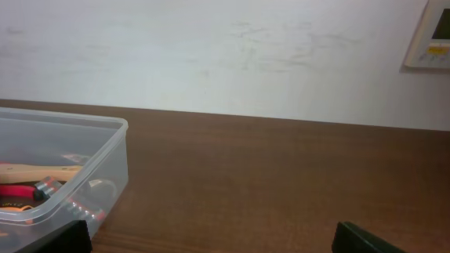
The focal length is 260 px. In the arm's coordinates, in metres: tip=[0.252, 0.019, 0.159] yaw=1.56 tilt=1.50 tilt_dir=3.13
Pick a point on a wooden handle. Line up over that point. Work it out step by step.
Wooden handle: at (12, 173)
Spot straight below the gripper: below the picture
Gap right in the picture: about -0.279 m
Gap up in the picture: about 0.228 m
Picture right, in the arm's axes = (cos(yaw), sin(yaw)) = (cos(1.56), sin(1.56)) = (0.011, 1.000)
Picture up, in the arm's axes = (-sin(yaw), cos(yaw)) = (-1.000, 0.011)
Move = gap right * picture right + gap up * picture up = -0.279 * (0.011, 1.000) + 0.228 * (-1.000, 0.011) = (-0.231, -0.276) m
Target = tip + move = (0.252, 0.019) + (-0.231, -0.276) = (0.021, -0.257) m
Length of the move = sqrt((-0.231)^2 + (-0.276)^2) = 0.360 m
Lined up to begin with (within 0.02 m)? 0.360 >= 0.02, so no
